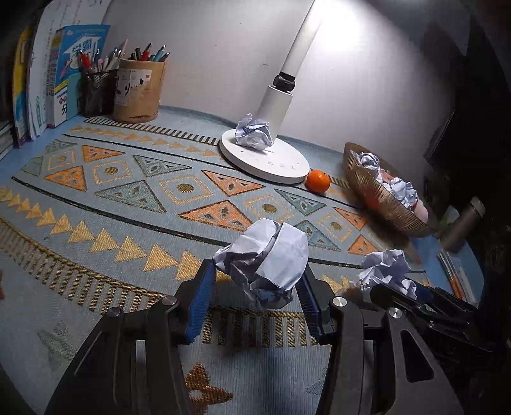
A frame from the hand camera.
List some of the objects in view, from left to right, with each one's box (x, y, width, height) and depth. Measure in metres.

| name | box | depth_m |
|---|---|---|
| wooden pen holder | [112, 59, 54, 64] | 0.238 |
| white desk lamp | [220, 0, 106, 184] | 0.295 |
| small orange fruit | [305, 170, 26, 23] | 0.283 |
| woven gold basket | [343, 142, 91, 95] | 0.257 |

